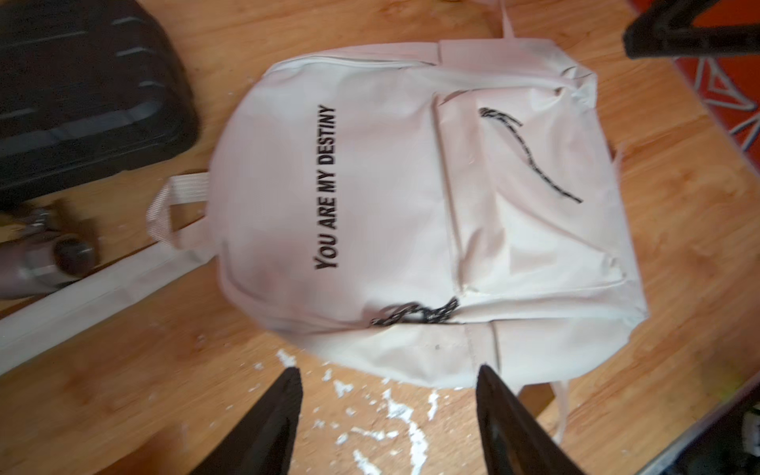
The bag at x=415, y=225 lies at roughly 26.2 cm from the camera.
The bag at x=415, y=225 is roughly 32.9 cm across.
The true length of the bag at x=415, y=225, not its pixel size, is 46.7 cm.
